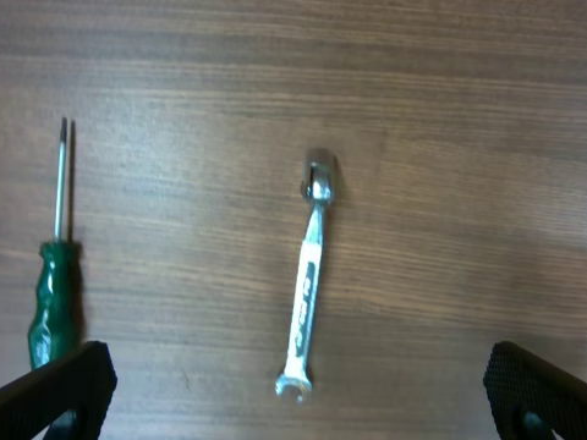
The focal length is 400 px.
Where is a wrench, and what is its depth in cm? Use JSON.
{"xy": [319, 164], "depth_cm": 19.5}
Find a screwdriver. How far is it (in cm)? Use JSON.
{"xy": [53, 330], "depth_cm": 20.1}
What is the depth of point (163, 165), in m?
0.214
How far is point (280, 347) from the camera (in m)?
0.224
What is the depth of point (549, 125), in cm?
22.0
